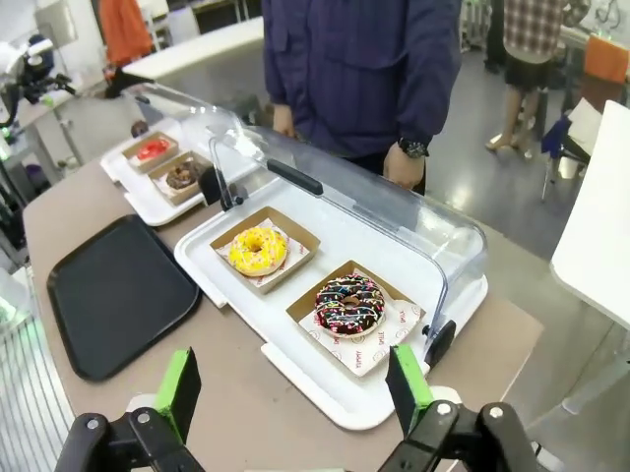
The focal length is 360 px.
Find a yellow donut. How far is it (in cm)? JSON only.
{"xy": [259, 250], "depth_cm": 58.5}
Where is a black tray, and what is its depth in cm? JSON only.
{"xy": [119, 290], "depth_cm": 57.3}
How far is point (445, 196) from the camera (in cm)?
204.4
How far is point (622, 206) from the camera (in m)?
0.60
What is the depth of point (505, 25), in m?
1.69
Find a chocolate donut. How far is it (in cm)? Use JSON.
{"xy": [350, 302], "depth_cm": 48.1}
